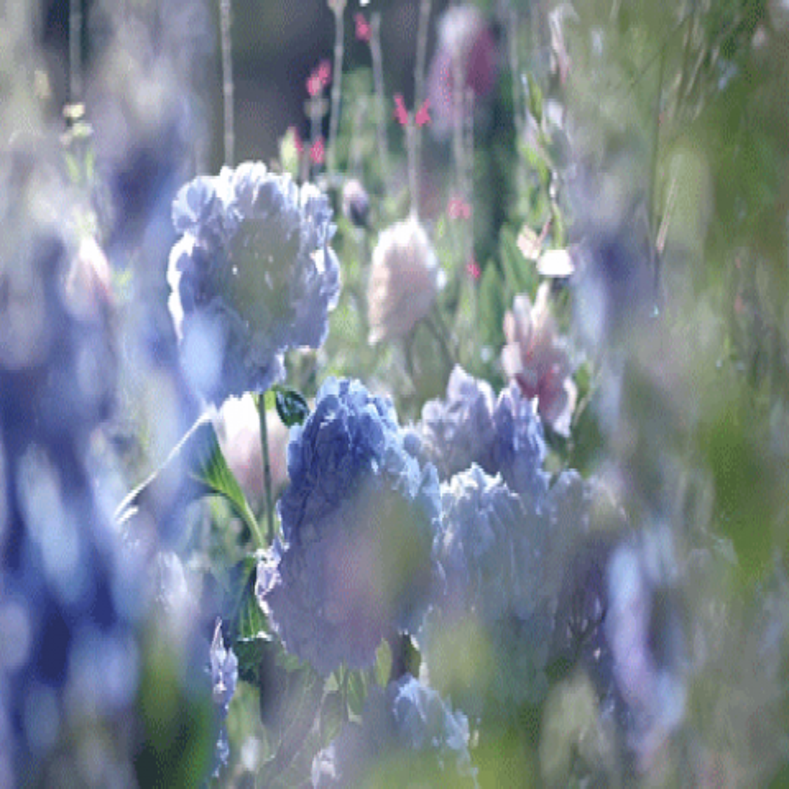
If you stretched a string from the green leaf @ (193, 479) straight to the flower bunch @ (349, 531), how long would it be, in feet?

0.5 ft

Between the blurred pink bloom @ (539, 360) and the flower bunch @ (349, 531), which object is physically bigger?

The flower bunch

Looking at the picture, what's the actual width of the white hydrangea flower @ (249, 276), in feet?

0.4 ft

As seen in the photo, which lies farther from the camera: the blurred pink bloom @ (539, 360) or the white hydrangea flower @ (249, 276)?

The blurred pink bloom

